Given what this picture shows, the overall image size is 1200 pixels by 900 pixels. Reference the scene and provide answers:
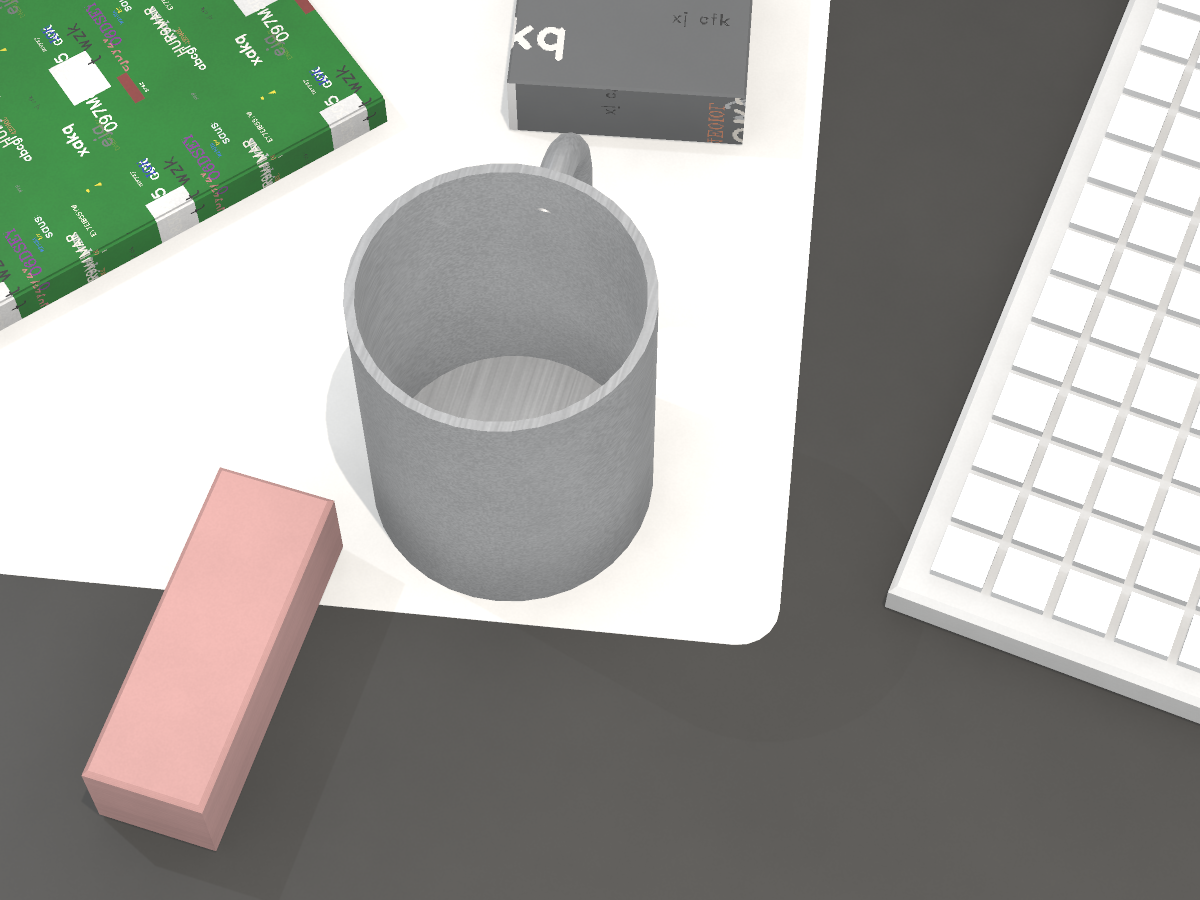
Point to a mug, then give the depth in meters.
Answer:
(507, 344), 0.829 meters

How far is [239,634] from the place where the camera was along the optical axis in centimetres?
75.8

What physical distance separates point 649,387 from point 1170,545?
0.168 metres

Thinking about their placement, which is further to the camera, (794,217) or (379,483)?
(794,217)

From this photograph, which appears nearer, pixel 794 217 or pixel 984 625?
pixel 984 625

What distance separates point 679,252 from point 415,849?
0.714ft

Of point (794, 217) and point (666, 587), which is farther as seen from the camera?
point (794, 217)

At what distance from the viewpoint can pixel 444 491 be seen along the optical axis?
74.4cm

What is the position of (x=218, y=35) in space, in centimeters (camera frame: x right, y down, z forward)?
(-12.7, -13.8, 88.5)

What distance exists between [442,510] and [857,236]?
0.616 ft

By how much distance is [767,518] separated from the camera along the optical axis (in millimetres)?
812

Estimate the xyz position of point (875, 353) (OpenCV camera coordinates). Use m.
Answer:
(0.087, -0.031, 0.841)

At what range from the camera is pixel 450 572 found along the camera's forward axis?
0.790m

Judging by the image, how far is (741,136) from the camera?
2.867 ft

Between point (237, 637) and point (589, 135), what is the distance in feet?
0.734

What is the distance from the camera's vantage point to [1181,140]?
859 millimetres

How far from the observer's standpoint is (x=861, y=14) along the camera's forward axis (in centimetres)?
90.5

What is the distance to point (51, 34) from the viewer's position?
0.885 metres
